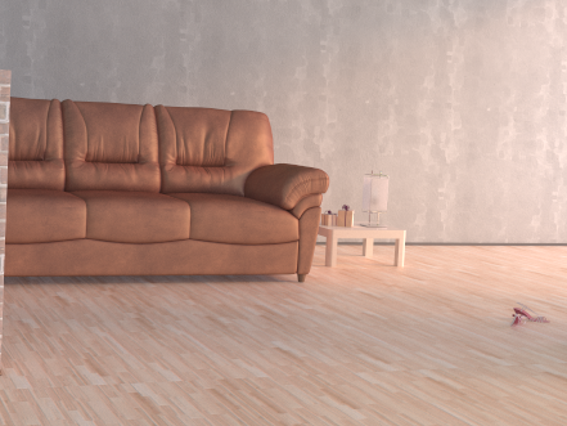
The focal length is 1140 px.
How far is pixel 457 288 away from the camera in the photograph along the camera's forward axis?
6.56m

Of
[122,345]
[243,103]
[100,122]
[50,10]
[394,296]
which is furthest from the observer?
[243,103]

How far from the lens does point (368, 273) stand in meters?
7.02

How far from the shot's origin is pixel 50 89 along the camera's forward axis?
7610 millimetres

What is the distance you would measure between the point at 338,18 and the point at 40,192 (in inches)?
117

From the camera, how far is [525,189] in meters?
9.02

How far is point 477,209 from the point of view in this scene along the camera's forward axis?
29.1ft

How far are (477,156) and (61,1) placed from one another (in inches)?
132

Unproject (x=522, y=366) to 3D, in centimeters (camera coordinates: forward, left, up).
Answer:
(456, -96, -62)

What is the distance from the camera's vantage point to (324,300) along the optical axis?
5936 millimetres

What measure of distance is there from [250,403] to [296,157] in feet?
15.1

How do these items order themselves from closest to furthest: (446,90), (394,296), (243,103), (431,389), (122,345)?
(431,389) → (122,345) → (394,296) → (243,103) → (446,90)

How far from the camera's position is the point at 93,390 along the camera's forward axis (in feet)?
12.7

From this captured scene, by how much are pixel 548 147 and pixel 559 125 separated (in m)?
0.21

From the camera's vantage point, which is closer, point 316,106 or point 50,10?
point 50,10

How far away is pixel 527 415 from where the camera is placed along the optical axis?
3.80 meters

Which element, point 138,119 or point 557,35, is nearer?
point 138,119

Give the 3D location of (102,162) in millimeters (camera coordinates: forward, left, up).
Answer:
(6766, 1061, 295)

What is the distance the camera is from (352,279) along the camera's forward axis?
22.0 feet

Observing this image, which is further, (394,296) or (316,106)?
(316,106)

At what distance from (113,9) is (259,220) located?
7.21 ft

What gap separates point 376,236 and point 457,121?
71.1 inches

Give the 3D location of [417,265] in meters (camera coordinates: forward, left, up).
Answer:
(7.50, -0.88, -0.35)
